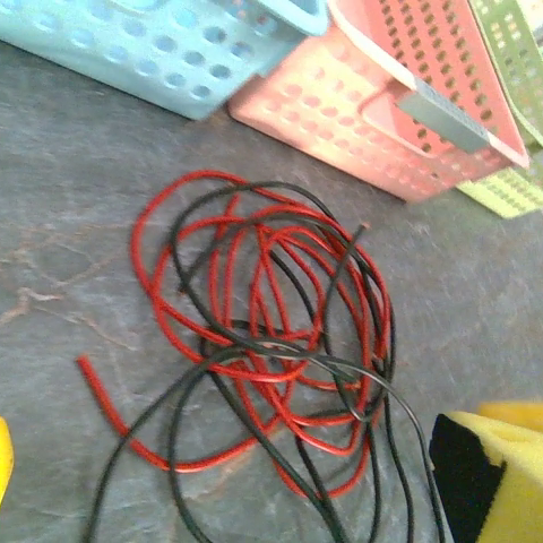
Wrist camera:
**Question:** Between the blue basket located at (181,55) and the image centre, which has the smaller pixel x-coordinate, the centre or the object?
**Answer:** The object.

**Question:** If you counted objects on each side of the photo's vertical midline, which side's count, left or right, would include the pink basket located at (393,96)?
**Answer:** Right.

